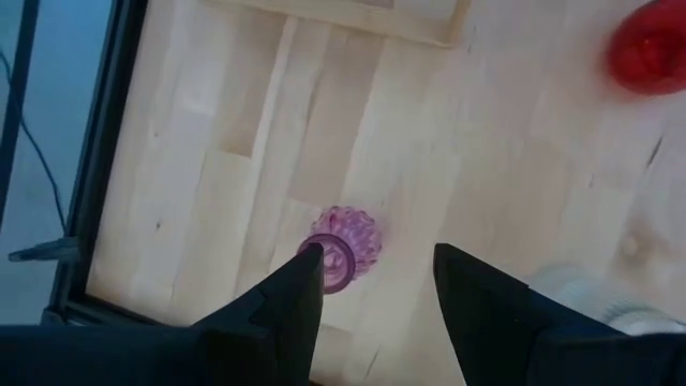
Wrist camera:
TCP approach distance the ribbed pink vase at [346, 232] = 14.3 cm
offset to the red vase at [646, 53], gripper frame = 20.8 cm right / 6.8 cm up / 17.4 cm forward
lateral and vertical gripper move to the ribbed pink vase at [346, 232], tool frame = 1.0 cm left / 6.0 cm down
